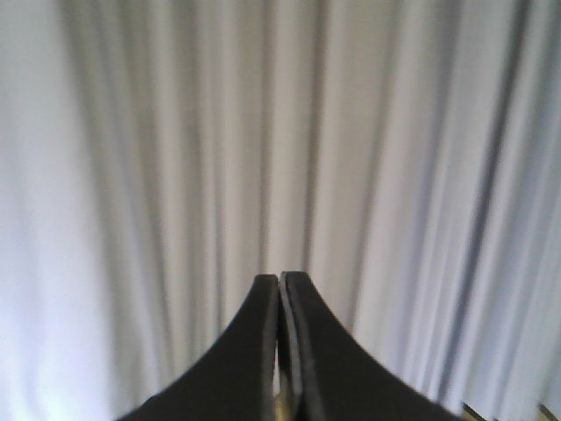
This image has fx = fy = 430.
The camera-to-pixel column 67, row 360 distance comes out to 99.6 centimeters.
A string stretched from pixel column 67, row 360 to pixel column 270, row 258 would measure 51.8 centimeters.
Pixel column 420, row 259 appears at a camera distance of 107.6 centimeters.
